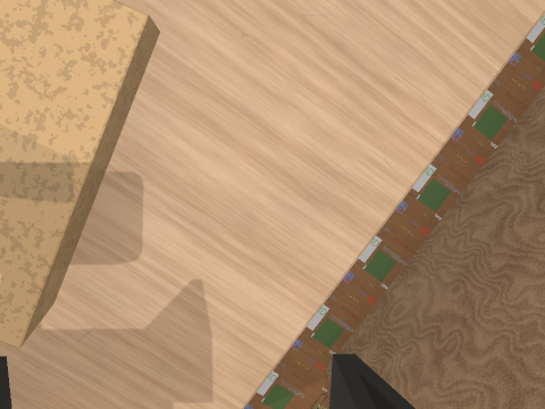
the point at 84,103 range from camera ... 8 inches
the box near 5,157 camera distance ... 8 inches
the point at 210,63 range from camera ... 10 inches
deeper object, the point at 86,201 vs the point at 34,361 ... the point at 34,361
depth reading for the point at 223,335 ... 11 inches
the point at 307,234 distance to camera ... 11 inches
measured depth of the point at 282,335 ... 12 inches
